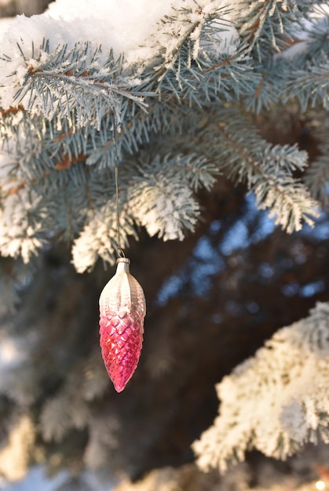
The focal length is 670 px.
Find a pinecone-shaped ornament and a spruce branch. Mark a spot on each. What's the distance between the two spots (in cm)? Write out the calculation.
Pinecone-shaped ornament: at (122, 325), depth ≈ 43.1 cm
Spruce branch: at (266, 172), depth ≈ 50.9 cm
Offset across the image ≈ 15.0 cm
Depth offset = 50.9 − 43.1 = 7.8 cm
Distance = √(offset across the image² + depth offset²) = √(15.0² + 7.8²) = 16.9 cm
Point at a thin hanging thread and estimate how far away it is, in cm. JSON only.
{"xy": [116, 179], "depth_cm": 44.2}
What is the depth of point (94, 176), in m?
0.55
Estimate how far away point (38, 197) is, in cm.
53.3
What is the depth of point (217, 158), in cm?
53.4
